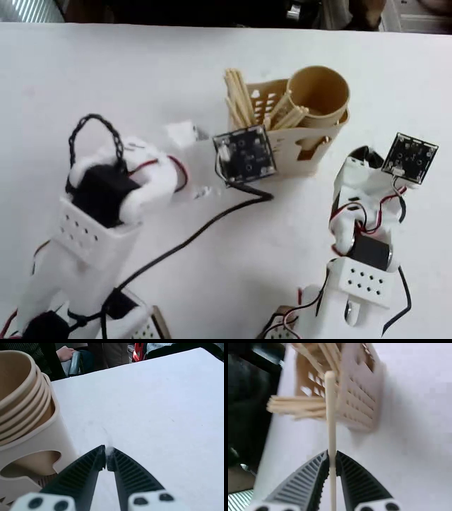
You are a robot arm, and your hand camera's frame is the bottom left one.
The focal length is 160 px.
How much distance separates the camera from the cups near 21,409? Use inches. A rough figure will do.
4 inches
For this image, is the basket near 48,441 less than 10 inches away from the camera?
yes
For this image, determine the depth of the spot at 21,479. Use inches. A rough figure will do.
6 inches
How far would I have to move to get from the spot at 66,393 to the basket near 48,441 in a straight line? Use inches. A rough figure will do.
11 inches
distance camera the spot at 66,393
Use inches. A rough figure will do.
15 inches
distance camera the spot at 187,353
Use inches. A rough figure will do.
18 inches
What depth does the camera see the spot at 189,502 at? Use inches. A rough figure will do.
8 inches
